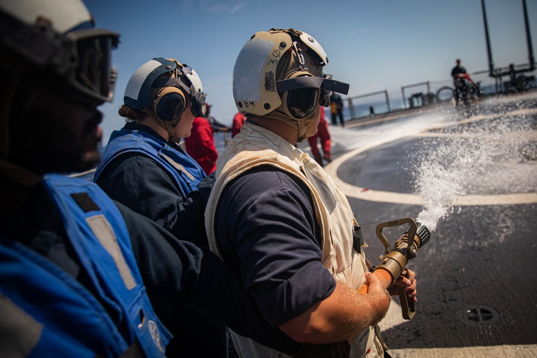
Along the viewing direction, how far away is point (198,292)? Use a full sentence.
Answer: Point (198,292) appears at a camera distance of 794 mm.
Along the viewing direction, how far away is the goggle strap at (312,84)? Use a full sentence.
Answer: The goggle strap at (312,84) appears at a camera distance of 1001 mm.
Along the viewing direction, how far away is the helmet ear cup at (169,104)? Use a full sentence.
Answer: The helmet ear cup at (169,104) appears at a camera distance of 1372 mm.
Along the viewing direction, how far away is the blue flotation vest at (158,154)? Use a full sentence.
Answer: The blue flotation vest at (158,154) appears at a camera distance of 1224 mm.
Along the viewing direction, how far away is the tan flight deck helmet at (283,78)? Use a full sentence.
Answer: The tan flight deck helmet at (283,78) appears at a camera distance of 1030 mm.
